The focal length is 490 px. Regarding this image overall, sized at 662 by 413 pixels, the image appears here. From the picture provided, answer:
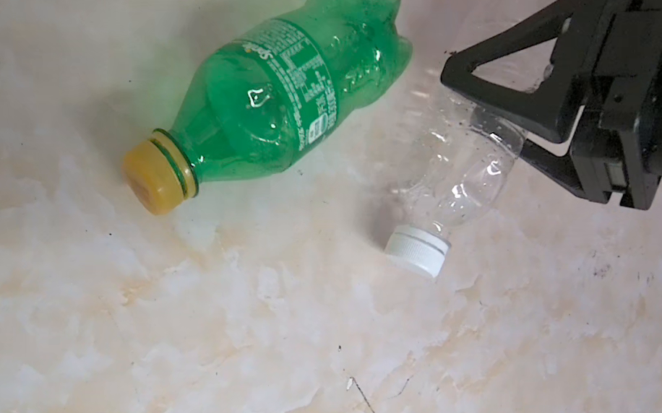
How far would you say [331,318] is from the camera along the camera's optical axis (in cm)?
28.5

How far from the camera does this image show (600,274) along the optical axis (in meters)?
0.45

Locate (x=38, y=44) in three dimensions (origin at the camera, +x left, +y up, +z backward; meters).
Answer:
(0.136, 0.070, -0.214)

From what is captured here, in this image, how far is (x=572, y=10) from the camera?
0.802 feet

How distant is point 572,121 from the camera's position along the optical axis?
0.794 ft

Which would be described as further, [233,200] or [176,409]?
[233,200]

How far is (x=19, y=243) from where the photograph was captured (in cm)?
19.6

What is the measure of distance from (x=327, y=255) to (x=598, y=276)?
10.74 inches

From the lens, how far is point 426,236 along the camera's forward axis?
0.31 m

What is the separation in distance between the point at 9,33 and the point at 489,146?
0.26 meters

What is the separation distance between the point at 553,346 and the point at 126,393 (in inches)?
12.82

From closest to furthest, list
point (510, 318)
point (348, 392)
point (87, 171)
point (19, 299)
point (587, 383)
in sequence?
point (19, 299) < point (87, 171) < point (348, 392) < point (510, 318) < point (587, 383)

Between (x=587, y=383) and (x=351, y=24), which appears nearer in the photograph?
(x=351, y=24)

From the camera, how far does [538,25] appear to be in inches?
10.04

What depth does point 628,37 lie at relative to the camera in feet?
0.75

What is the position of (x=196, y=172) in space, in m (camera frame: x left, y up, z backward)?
(0.059, 0.013, -0.205)

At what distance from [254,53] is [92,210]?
3.97 inches

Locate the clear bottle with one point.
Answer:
(454, 181)
